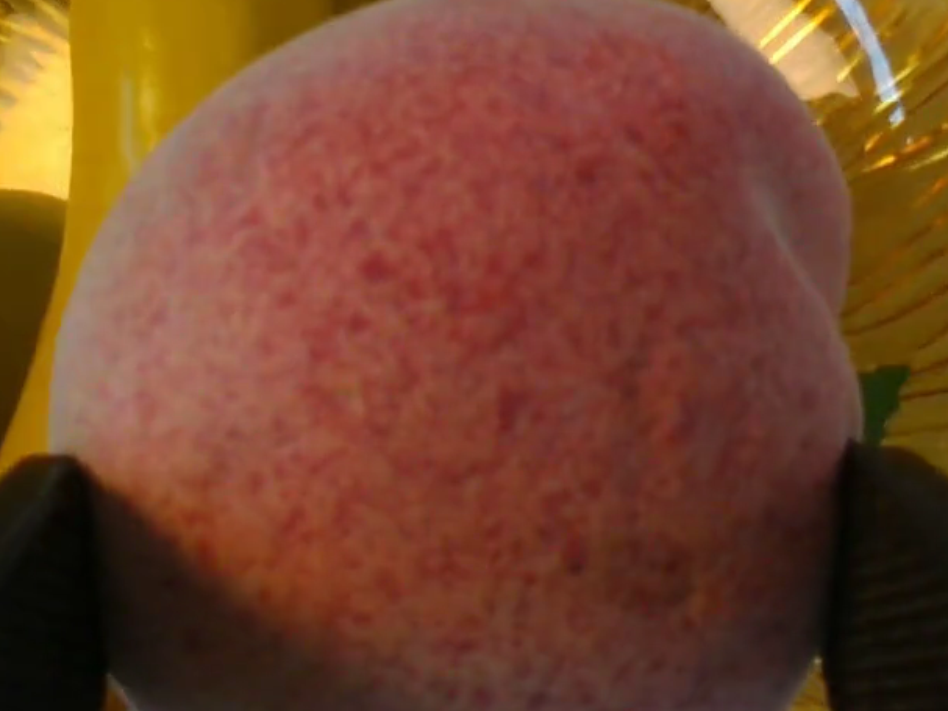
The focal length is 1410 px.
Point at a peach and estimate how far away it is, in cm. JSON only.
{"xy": [464, 352], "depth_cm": 9.8}
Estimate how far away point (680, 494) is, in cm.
9.9
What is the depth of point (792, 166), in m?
0.118
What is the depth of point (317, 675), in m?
0.097
